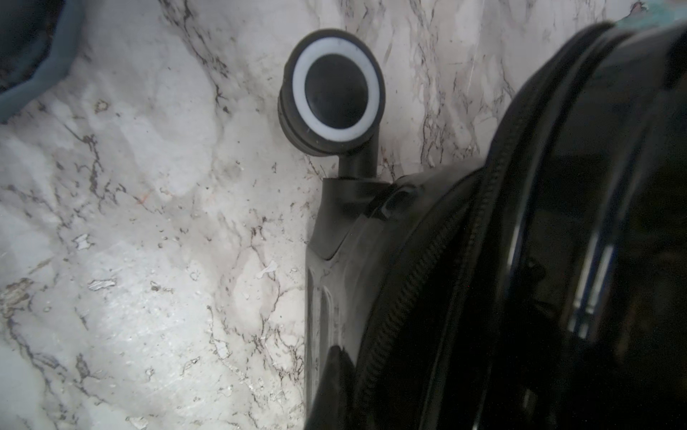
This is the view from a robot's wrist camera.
will need to grip the wheel at x=330, y=108, how wide is it
(Unit: m)

0.053 metres.

